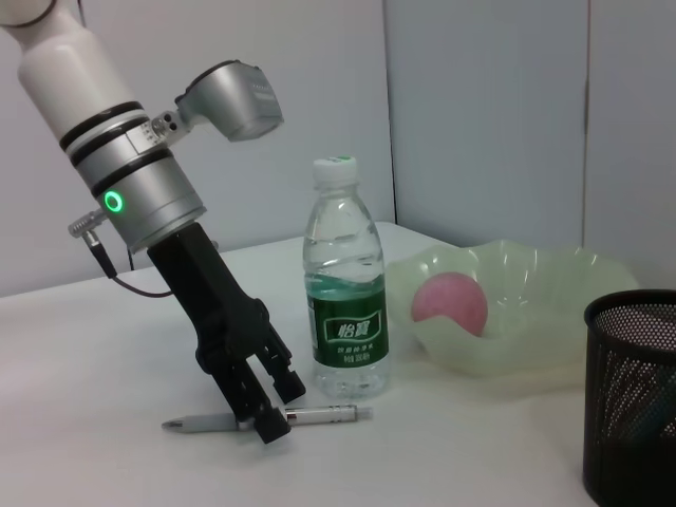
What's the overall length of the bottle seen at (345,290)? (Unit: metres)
0.180
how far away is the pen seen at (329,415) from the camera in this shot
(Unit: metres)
0.454
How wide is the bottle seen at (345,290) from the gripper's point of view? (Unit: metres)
0.059
